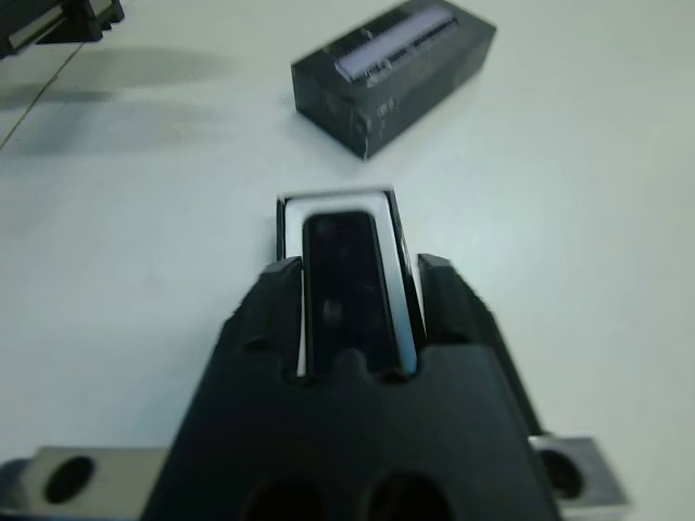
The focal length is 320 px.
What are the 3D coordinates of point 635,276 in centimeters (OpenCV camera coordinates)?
(13.3, -0.1, 15.4)

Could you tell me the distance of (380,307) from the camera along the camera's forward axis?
0.111 meters

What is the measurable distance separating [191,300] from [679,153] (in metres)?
0.285

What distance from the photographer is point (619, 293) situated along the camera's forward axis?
0.150 meters

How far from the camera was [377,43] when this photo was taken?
173mm

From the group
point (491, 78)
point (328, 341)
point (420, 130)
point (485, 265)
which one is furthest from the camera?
point (491, 78)

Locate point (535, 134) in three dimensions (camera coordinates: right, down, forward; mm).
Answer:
(104, -85, 190)

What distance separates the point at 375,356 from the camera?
10.4 centimetres

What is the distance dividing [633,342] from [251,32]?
0.285 metres

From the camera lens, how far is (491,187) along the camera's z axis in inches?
6.75

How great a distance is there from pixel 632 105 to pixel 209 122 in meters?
0.265

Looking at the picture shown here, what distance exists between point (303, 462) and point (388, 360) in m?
0.061

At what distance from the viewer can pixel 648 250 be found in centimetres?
16.0

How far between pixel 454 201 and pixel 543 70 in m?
0.136

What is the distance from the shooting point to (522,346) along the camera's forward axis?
0.449 ft

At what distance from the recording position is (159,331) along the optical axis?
13.0 centimetres

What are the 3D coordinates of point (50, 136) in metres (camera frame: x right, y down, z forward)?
(-0.168, -0.077, 0.170)

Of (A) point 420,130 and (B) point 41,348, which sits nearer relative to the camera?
(B) point 41,348

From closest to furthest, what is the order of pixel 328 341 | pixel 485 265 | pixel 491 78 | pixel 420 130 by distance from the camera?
pixel 328 341 < pixel 485 265 < pixel 420 130 < pixel 491 78

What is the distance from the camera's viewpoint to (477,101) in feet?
0.654

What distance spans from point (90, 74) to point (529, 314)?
283 mm

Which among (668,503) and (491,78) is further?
(491,78)

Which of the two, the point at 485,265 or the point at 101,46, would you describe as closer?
the point at 485,265
